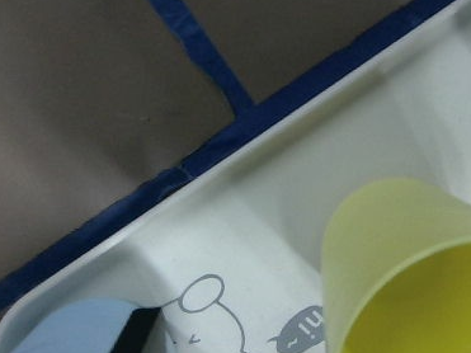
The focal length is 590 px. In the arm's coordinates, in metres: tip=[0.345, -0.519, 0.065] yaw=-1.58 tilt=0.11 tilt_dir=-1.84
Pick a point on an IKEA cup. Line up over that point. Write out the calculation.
IKEA cup: at (432, 282)
Going straight down, the gripper lands at: (341, 317)
Error right in the picture ≈ 0.045 m
Error up in the picture ≈ -0.020 m (measured in the arm's xy plane; from this camera angle, the point appears above the landing spot)
Picture right, in the arm's axes = (cos(yaw), sin(yaw)) = (cos(-1.58), sin(-1.58)) = (-0.009, -1.000)
Picture up, in the arm's axes = (-sin(yaw), cos(yaw)) = (1.000, -0.009)
Move = error right × picture right + error up × picture up = 0.045 × (-0.009, -1.000) + (-0.020) × (1.000, -0.009) = (-0.020, -0.045) m
Target = tip + move = (0.345, -0.519) + (-0.020, -0.045) = (0.325, -0.564) m
Distance to move = √((-0.020)² + (-0.045)²) = 0.049 m
Already lined up (within 0.02 m)? 0.049 ≥ 0.02, so no
